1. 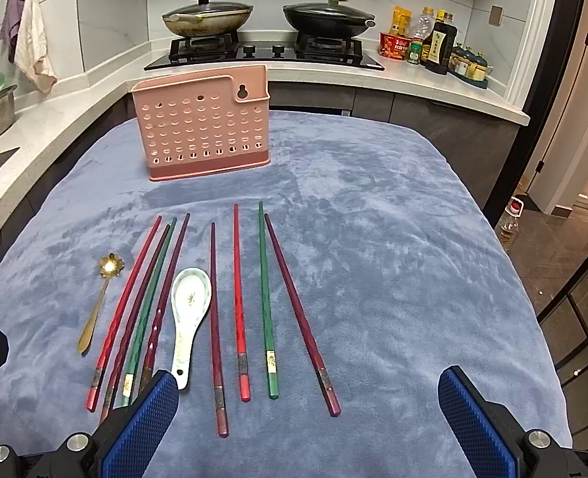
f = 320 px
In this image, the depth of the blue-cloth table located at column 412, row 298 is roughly 301 mm.
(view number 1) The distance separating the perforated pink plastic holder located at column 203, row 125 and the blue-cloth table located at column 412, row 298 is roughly 342 mm.
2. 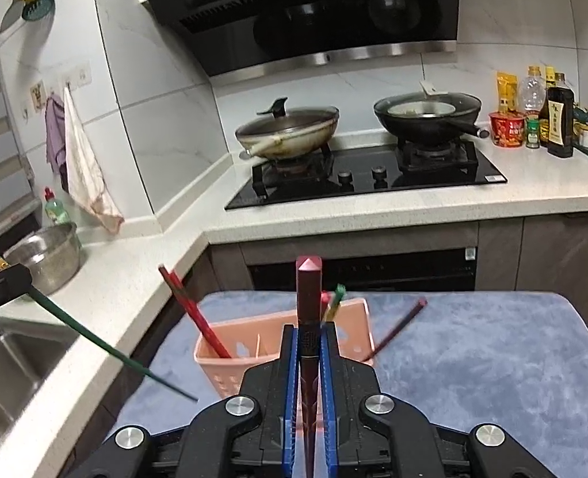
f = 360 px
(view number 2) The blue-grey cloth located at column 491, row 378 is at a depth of 379 mm.
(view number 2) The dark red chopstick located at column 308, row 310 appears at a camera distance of 111 mm.
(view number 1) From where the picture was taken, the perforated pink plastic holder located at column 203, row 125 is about 414 mm away.
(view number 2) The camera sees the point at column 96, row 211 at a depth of 871 mm.
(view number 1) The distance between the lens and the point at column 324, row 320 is 282 mm.
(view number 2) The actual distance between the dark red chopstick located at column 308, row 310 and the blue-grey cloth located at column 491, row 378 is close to 396 mm.
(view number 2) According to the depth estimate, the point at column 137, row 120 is 861 mm from the camera.
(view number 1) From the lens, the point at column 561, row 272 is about 1450 mm away.
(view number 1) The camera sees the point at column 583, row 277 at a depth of 689 mm.
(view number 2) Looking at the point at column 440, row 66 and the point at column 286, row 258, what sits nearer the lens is the point at column 286, row 258.
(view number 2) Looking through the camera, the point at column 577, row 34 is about 857 mm away.
